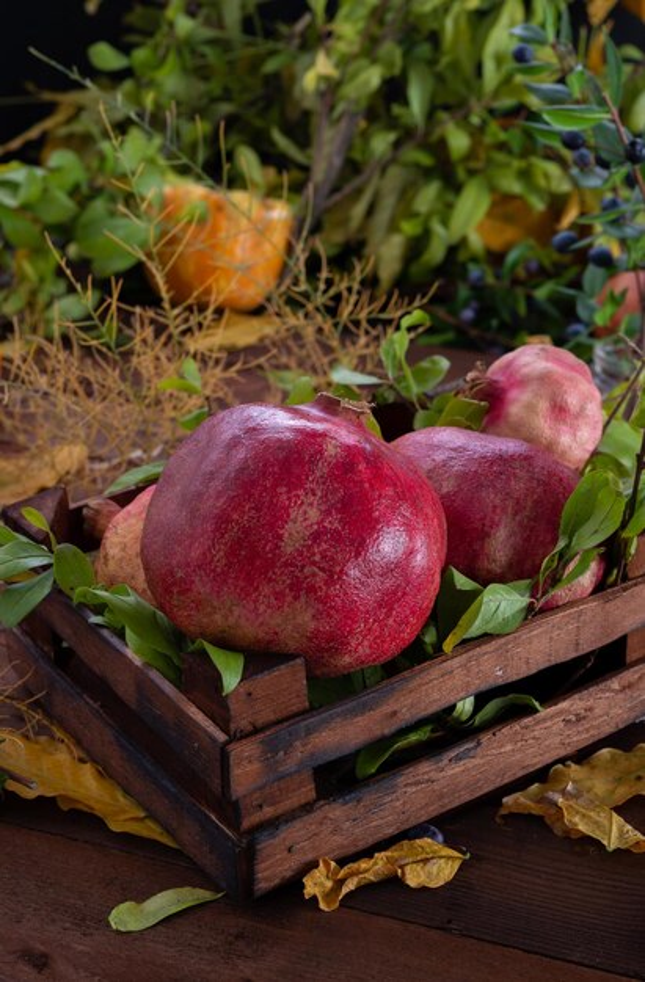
Can you tell how far the orange pumpkin is from the camera? -> 134.2cm.
Distance, the orange pumpkin at (x=222, y=245) to the crate side panel at (x=134, y=769)? -> 64.9cm.
Please tell me the depth of the large red pomegranate at (x=295, y=537) as seen from the camera. -> 67.8cm.
How far does the green leaf at (x=159, y=907) lie from the point of view of this shot? -> 70.2cm.
What is the depth value of the crate side panel at (x=134, y=769)? -> 74.7cm.
Find the depth of the dried yellow leaf at (x=383, y=868). -> 71.8cm.
